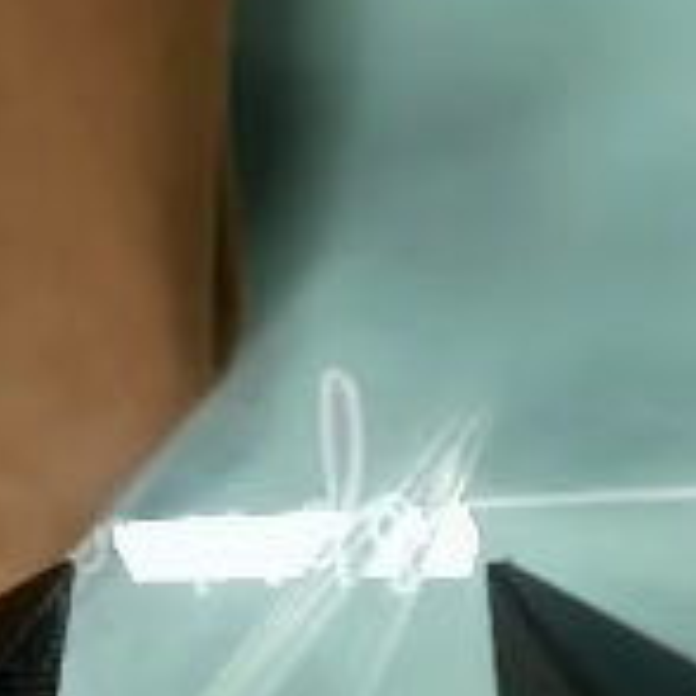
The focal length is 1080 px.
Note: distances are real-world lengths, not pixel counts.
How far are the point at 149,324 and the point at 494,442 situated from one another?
0.069 m

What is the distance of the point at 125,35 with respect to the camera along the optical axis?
174mm

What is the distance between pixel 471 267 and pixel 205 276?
0.050m

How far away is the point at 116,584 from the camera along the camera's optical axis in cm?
25.8

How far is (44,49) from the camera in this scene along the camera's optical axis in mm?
183

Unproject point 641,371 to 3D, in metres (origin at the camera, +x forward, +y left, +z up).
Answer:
(0.168, -0.044, -0.004)

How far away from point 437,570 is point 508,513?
2.3 centimetres

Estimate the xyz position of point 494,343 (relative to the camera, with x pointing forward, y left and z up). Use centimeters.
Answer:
(17.6, -2.3, 0.1)

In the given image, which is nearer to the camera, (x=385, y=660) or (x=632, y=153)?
(x=632, y=153)

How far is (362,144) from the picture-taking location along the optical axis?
16.9 cm

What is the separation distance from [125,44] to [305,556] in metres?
0.107

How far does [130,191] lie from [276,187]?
2.9 centimetres

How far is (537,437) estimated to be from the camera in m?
0.182

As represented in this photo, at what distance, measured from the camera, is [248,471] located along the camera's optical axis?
0.217m

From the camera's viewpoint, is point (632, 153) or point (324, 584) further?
point (324, 584)

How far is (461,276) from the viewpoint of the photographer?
173mm

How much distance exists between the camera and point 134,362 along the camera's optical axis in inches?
8.34

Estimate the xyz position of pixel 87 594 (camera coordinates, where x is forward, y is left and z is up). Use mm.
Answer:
(265, 65, -61)

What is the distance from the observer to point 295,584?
228 mm

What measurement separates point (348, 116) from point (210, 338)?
0.054 m
